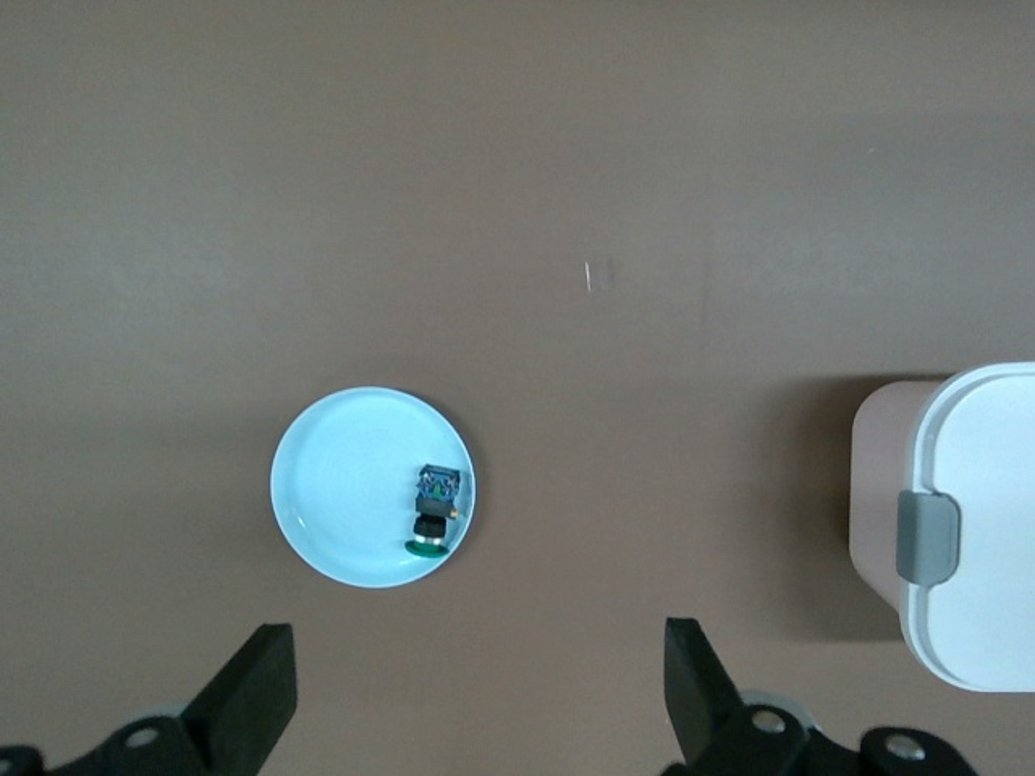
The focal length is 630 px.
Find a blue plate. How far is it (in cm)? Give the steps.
Pixel: (350, 456)
Endpoints: (270, 488), (474, 488)
Size in the image = 474 - 270 = 204 px
True size: about 18.4 cm
Depth = focal length * true size / size in the image = 630 * 18.4 / 204 = 56.8 cm
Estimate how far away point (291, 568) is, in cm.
58.9
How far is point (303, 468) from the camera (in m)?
0.576
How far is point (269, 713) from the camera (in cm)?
13.5
